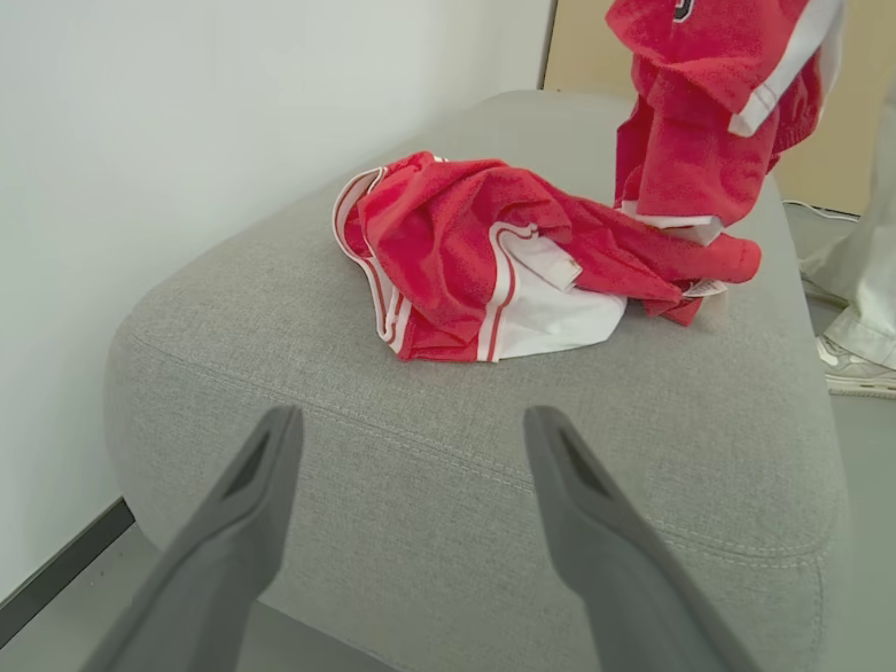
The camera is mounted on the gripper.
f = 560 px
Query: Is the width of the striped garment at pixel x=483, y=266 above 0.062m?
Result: yes
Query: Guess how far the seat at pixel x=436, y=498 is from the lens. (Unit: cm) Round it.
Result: 36cm
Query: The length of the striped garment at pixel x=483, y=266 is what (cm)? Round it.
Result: 31cm
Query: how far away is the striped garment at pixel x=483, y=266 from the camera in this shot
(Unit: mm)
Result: 352mm
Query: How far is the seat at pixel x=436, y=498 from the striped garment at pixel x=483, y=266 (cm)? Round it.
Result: 15cm
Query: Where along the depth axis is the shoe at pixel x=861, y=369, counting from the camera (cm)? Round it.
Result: 98cm
